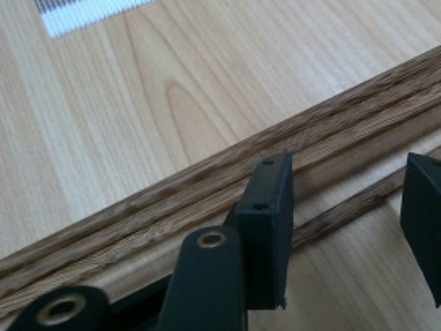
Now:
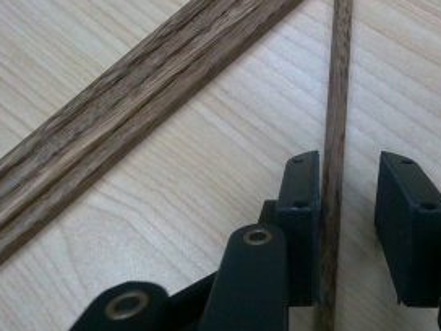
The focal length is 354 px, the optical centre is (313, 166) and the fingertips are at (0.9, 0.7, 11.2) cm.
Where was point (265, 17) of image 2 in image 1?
out of view
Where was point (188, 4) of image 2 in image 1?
[410, 61]
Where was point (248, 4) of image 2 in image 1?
out of view
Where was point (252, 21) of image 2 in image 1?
out of view
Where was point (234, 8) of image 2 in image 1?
out of view
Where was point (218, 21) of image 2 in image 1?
[437, 87]
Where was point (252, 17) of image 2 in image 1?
out of view
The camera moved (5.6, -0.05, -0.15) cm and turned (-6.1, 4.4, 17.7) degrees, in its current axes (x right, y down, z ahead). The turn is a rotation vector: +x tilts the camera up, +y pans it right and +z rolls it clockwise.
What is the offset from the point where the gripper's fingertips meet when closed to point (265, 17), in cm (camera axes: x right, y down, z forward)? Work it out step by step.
Same point in image 1: out of view, so can't triangulate
Estimated depth ≈ 12.6 cm
Right of the camera = (x − centre x) × depth ÷ focal length = (265 − 313) × 12.6 ÷ 354 = -1.7 cm
Down from the camera = (y − centre y) × depth ÷ focal length = (17 − 166) × 12.6 ÷ 354 = -5.3 cm
From the fingertips = (right, down, depth) − fingertips = (-1.7, -5.3, 12.6) − (0.9, 0.7, 11.2) = (-2.6, -6.0, 1.4) cm
Is that point where the fingertips would close? no
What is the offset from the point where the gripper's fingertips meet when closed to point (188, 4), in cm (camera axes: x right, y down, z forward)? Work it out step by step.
Same point in image 1: (410, 61)
Lens distortion: small
With the camera's turn undone = (410, 61) rotated by (6.1, -4.4, -17.7) degrees = (342, -1)
Disparity in x = 342 − 188 = 154 px
Pixels from centre = 342 − 313 = 29 px
Depth = (focal length × move right − pixels from centre × move ahead) ÷ disparity = (354 × 5.6 − 29 × (-0.15)) ÷ 154 = (1982.4 − (-4.35)) ÷ 154 = 1986.75 ÷ 154 = 12.9 cm
Right of the camera = (x − centre x) × depth ÷ focal length = (188 − 313) × 12.9 ÷ 354 = -4.6 cm
Down from the camera = (y − centre y) × depth ÷ focal length = (4 − 166) × 12.9 ÷ 354 = -5.9 cm
From the fingertips = (right, down, depth) − fingertips = (-4.6, -5.9, 12.9) − (0.9, 0.7, 11.2) = (-5.5, -6.6, 1.7) cm
Is that point where the fingertips would close? no
